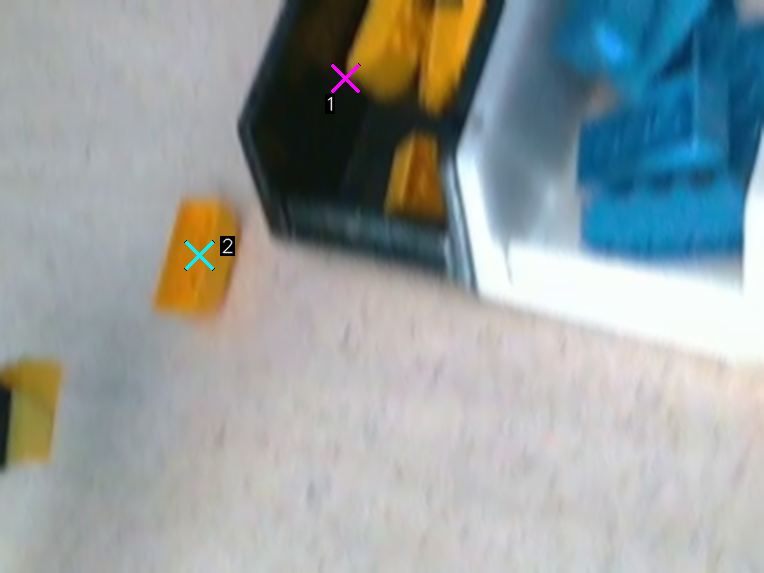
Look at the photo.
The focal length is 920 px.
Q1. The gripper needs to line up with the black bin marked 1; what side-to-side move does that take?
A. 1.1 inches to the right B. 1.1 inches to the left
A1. B

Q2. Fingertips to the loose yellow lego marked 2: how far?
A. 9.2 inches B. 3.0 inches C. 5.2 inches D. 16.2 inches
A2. D

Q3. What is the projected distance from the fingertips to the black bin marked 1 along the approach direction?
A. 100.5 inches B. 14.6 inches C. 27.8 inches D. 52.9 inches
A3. B

